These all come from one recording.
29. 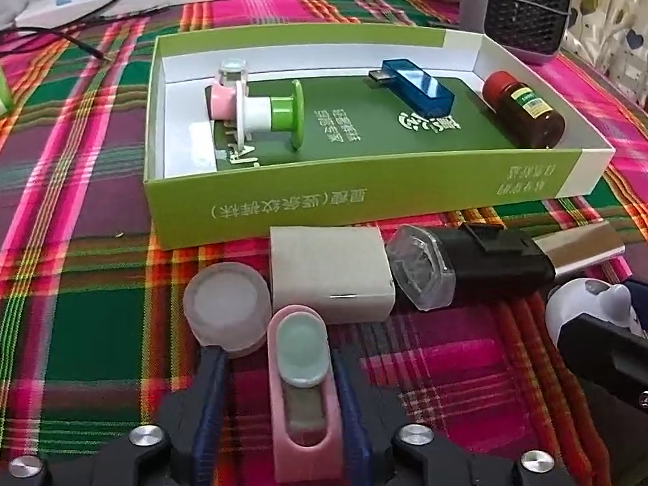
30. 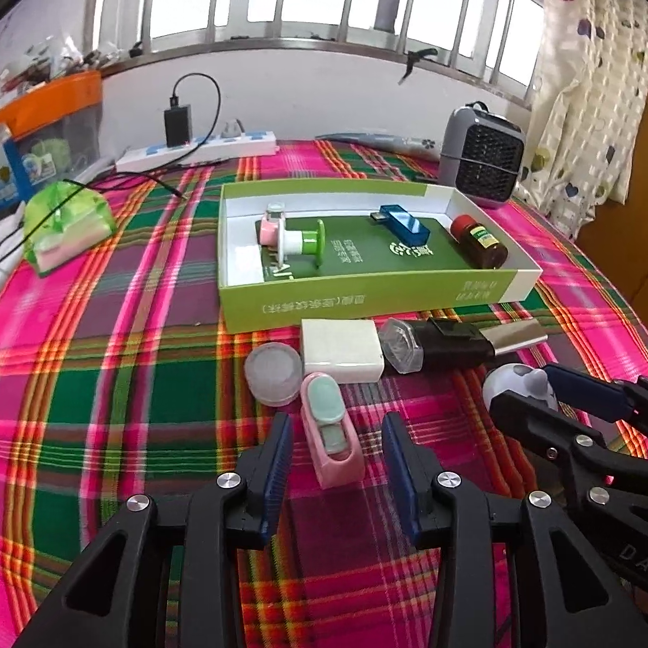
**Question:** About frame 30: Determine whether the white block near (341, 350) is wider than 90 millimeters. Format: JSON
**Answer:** {"estimate": false}

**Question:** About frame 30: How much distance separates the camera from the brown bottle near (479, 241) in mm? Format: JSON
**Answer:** {"estimate_mm": 232}

